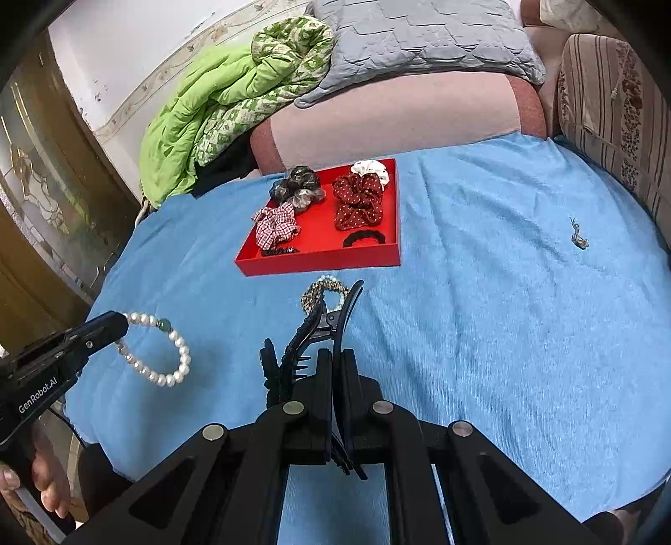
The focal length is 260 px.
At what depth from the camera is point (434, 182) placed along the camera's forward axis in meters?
0.388

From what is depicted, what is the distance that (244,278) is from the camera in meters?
0.387

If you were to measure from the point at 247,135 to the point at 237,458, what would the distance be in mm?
760

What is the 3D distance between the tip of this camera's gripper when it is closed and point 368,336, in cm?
13.6

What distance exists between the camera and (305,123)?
0.536 meters

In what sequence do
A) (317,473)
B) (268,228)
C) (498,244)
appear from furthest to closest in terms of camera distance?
(268,228) → (498,244) → (317,473)

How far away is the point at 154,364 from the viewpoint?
324 millimetres

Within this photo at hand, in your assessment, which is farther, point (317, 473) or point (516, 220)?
point (516, 220)

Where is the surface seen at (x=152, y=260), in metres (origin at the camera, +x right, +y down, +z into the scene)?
(-0.456, -0.072, 0.544)

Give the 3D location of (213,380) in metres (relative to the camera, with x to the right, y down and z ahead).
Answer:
(-0.143, 0.112, 0.278)

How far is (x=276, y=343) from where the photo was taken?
0.289m

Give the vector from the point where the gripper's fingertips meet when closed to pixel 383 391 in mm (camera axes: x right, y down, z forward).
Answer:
(47, 56, 88)

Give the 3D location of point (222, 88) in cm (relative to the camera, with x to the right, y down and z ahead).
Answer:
(-30.8, -56.8, 51.4)

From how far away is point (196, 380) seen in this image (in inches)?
11.25

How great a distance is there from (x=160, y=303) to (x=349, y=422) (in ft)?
1.581

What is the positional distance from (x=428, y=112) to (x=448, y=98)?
6.5 cm

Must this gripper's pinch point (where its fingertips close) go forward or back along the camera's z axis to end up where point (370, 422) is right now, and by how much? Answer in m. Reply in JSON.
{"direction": "back", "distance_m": 0.059}

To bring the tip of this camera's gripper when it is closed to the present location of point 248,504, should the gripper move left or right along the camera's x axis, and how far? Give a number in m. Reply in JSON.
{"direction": "left", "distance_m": 0.019}

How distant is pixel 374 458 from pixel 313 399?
1.18 inches

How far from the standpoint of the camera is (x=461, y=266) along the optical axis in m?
0.276

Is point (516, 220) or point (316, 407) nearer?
point (316, 407)

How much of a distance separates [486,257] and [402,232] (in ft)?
0.399

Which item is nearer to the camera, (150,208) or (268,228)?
(268,228)

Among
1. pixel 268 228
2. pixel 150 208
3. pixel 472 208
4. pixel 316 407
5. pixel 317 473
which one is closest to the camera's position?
pixel 316 407

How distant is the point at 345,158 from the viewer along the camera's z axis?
58.0cm

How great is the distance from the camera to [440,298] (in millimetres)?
260

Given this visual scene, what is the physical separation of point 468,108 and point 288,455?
672 mm
